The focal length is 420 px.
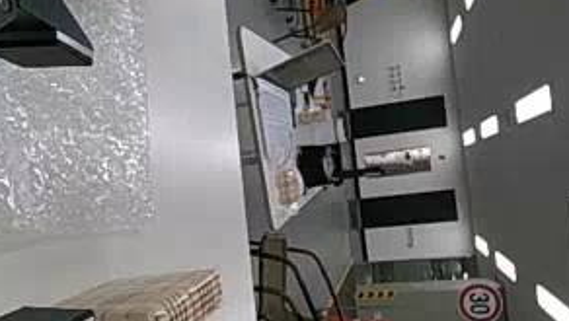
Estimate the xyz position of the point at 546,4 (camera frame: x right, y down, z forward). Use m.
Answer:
(2.689, -1.597, 4.416)

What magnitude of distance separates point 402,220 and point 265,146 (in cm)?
869.5

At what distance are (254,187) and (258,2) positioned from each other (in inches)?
75.10

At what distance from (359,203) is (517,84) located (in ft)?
15.32

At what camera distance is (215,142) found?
643mm

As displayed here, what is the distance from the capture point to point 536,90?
192.41 inches

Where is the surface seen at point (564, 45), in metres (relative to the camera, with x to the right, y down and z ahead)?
(2.674, -1.097, 4.093)

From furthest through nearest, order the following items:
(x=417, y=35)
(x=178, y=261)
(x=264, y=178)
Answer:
(x=417, y=35) → (x=264, y=178) → (x=178, y=261)

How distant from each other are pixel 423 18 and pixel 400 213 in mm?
4166

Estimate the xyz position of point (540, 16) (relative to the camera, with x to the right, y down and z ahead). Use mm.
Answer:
(2734, -1536, 4586)

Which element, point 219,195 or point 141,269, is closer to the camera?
point 141,269

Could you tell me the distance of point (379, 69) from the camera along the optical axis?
9.21 m

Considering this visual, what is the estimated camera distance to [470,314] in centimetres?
454.2

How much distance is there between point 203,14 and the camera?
2.194 ft

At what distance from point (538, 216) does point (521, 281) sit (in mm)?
1436

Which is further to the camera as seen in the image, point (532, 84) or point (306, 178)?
point (532, 84)

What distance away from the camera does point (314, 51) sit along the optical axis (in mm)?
1235

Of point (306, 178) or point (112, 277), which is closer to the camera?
point (112, 277)

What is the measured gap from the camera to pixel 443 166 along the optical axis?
914.7cm

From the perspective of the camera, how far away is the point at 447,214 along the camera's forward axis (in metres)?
9.21

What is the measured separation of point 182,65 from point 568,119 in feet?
15.17

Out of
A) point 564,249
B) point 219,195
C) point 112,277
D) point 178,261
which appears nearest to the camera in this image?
point 112,277

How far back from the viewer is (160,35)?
0.54m
